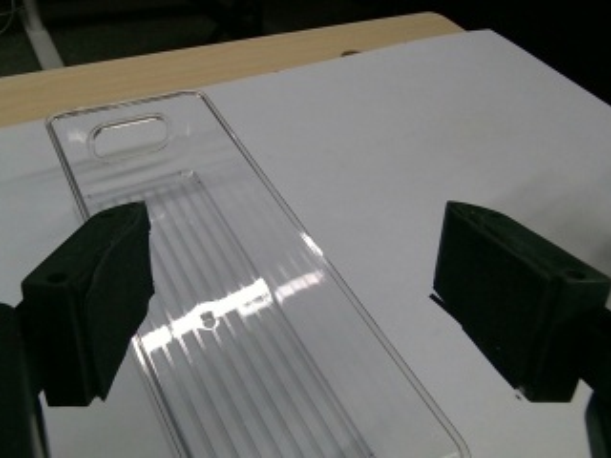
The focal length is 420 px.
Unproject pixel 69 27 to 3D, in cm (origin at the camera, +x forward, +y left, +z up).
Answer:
(145.5, 87.5, 74.9)

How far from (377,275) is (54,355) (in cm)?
25.7

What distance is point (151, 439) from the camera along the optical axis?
203mm

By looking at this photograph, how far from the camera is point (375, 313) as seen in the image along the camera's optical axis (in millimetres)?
285

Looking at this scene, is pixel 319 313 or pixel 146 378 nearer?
pixel 146 378

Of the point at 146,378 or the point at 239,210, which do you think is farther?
the point at 239,210

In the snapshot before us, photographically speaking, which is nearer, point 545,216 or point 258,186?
point 258,186

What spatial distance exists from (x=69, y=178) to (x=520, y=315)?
20.8cm

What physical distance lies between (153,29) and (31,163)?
1.537 m

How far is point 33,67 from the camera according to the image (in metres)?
1.272

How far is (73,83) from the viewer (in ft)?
1.241

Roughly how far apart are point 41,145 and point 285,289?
0.218m

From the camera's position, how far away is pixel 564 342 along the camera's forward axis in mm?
78

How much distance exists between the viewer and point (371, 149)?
1.296ft

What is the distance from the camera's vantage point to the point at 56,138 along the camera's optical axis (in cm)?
21.8

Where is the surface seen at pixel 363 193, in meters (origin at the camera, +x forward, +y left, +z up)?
(0.356, -0.048, 0.030)

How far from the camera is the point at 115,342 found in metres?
0.078

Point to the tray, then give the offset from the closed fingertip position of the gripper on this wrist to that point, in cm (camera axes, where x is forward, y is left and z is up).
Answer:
(247, 315), offset (14.7, 3.7, -5.3)
